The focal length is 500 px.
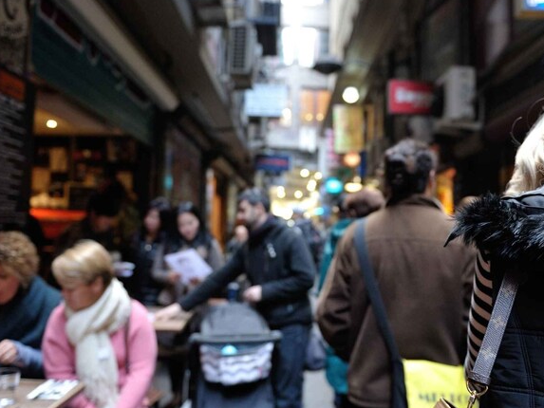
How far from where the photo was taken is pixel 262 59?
22455 millimetres

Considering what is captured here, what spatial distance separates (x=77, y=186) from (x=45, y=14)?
14.6ft

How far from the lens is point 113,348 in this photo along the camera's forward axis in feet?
10.1

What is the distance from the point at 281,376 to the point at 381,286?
1.83 metres

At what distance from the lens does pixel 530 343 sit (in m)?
1.06

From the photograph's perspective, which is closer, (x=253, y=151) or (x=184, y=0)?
(x=184, y=0)

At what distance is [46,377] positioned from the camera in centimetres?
312

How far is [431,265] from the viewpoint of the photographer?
2.56m

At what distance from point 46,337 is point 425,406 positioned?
2246mm

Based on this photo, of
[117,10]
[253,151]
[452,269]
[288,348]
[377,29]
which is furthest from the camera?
[253,151]

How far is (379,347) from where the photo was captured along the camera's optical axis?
251 cm

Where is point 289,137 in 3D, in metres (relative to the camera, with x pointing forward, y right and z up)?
(40.17, 1.41, 5.29)

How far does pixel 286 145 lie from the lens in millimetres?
40315

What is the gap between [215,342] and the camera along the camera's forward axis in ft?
10.6

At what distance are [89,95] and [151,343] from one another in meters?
4.24

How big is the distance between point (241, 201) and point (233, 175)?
2106cm

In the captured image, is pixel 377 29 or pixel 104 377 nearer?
pixel 104 377

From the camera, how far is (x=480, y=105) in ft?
29.5

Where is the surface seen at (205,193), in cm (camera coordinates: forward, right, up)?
(1646, -212, 34)

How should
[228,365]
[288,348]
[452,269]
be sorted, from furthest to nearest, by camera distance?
[288,348]
[228,365]
[452,269]

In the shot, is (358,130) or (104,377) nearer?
(104,377)

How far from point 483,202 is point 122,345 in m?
2.59

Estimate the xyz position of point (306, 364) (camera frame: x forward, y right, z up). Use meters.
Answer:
(4.41, 0.31, -1.44)
